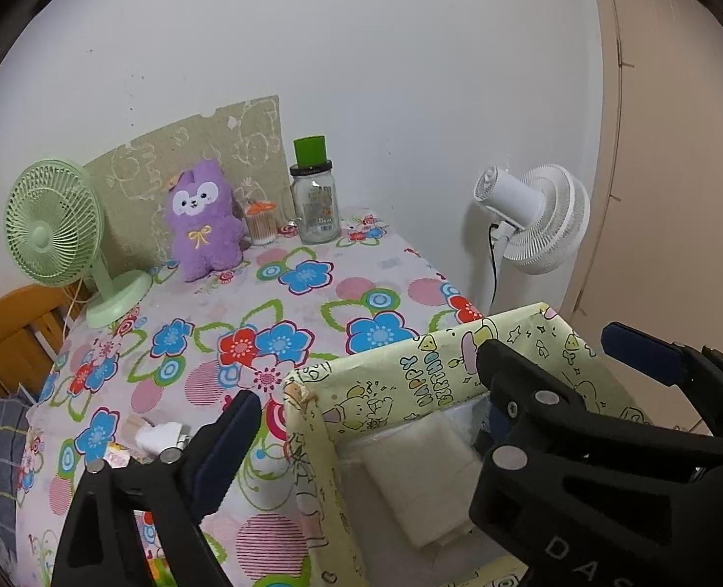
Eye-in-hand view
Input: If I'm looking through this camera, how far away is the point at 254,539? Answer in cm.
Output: 15.7 cm.
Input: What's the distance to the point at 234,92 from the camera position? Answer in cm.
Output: 44.4 cm.
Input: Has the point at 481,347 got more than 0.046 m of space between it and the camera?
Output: Yes.
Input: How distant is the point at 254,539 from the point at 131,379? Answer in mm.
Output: 267 mm.
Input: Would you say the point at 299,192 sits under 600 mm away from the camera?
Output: Yes.
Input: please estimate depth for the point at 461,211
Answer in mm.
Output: 763 mm.
